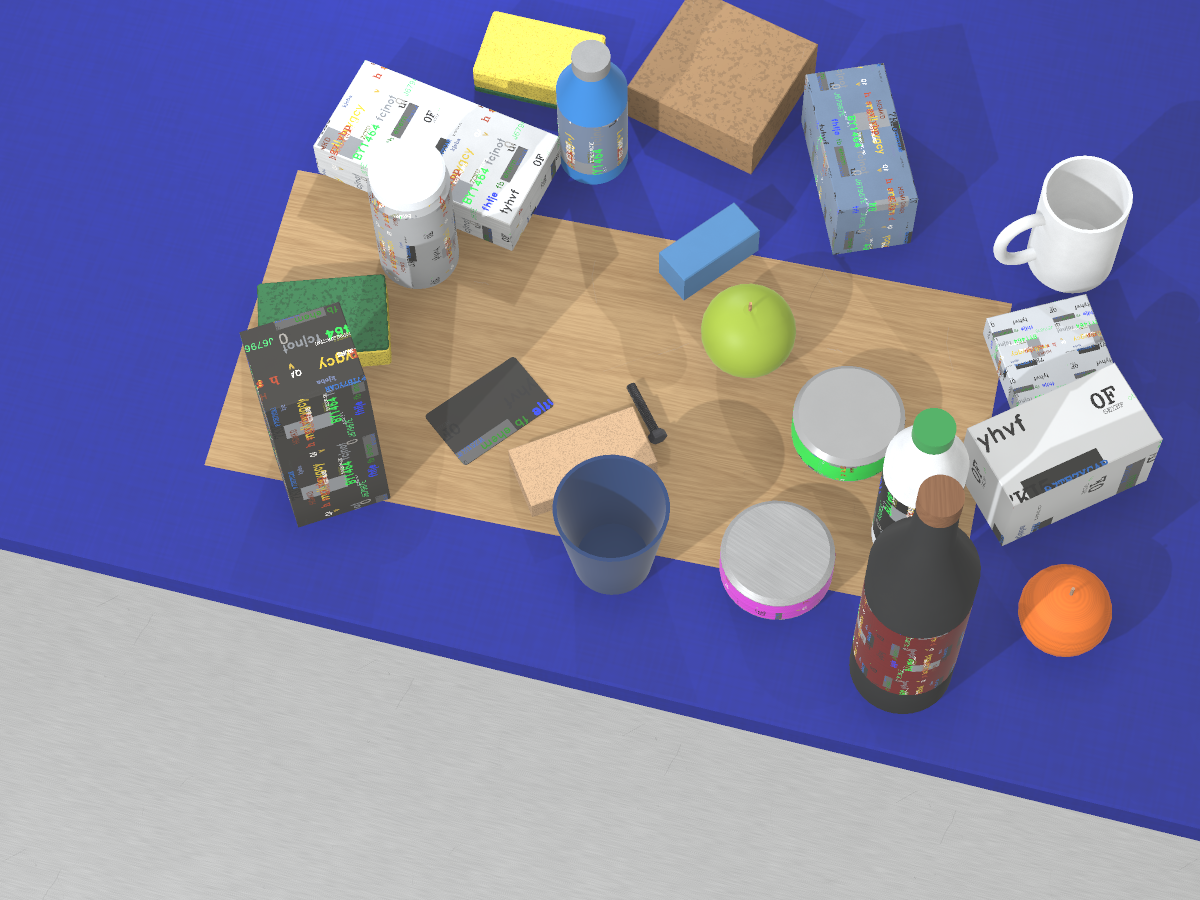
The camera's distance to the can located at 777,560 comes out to 1.99 m.
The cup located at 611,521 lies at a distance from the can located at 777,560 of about 0.13 m.
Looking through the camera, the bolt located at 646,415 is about 2.07 m away.
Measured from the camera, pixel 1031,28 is 2.23 m away.
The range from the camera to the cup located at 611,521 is 2.03 m.
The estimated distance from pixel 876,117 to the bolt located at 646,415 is 0.30 m.
